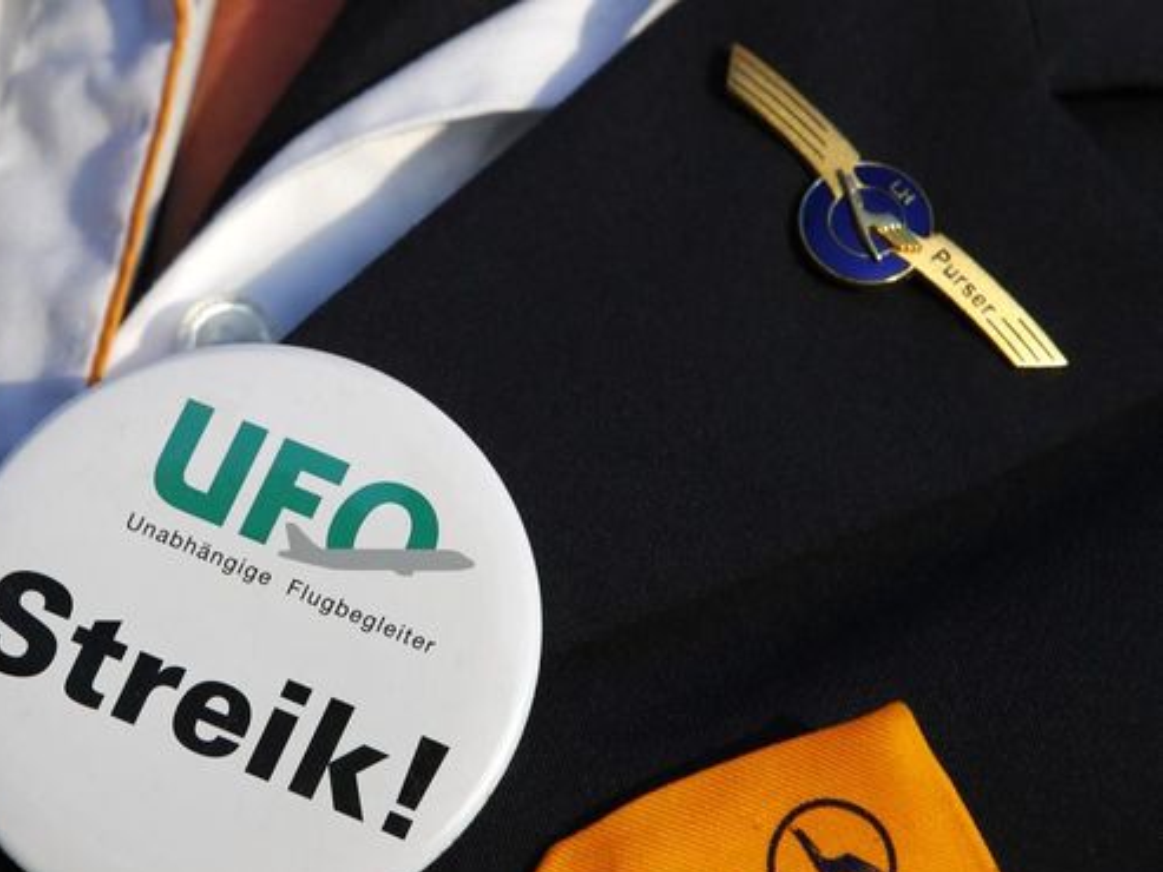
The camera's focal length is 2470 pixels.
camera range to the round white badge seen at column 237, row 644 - 11.2 in.
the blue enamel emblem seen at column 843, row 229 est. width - 0.6 in.
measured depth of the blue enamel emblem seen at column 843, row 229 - 12.8 in.
